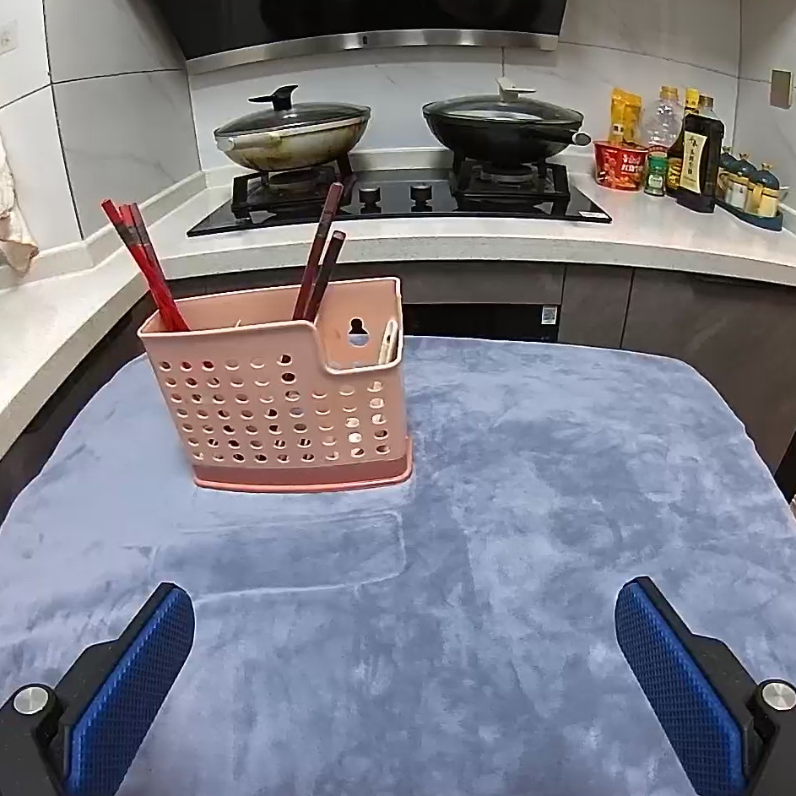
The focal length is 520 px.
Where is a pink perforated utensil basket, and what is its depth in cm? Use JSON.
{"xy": [273, 403], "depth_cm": 35.6}
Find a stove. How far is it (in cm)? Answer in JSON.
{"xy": [470, 189], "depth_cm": 92.4}
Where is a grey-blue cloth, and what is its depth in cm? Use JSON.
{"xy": [404, 753], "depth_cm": 24.3}
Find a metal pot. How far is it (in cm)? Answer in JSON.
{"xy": [283, 136], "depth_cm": 80.9}
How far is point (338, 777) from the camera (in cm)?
23.4
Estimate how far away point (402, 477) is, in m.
0.408
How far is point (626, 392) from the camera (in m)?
0.484
